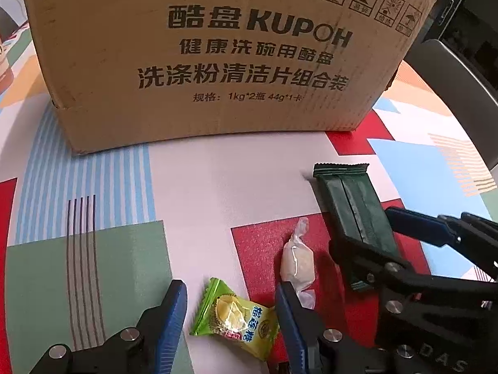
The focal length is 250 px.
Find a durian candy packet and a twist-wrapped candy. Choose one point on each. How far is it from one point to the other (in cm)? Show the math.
Durian candy packet: at (234, 323), depth: about 10.9 cm
Twist-wrapped candy: at (297, 261), depth: about 12.8 cm
Offset across the image: about 4.2 cm
Depth offset = 12.8 - 10.9 = 1.9 cm
Total distance = sqrt(offset across the image^2 + depth offset^2) = sqrt(4.2^2 + 1.9^2) = 4.6 cm
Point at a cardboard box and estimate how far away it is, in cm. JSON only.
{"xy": [217, 47], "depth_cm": 10.3}
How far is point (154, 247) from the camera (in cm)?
13.1
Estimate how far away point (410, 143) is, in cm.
22.1
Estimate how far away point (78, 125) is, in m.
0.121
